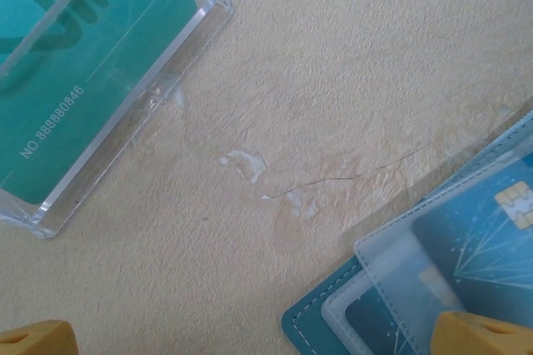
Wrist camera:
Which side of the teal-green card at <24, 137> would you tap to send it toward the middle of the picture, left or right?
Answer:
left
If this image were a map with north pointing down, which of the blue card at <483, 239> or the teal-green card at <24, 137> would lie further north?
Answer:
the blue card
Someone meant to say 'the left one' of the teal-green card at <24, 137> and the blue card at <483, 239>, as the camera sees them, but said 'the right one' by mistake. Which did they intend, the blue card at <483, 239> or the teal-green card at <24, 137>?
Answer:
the teal-green card
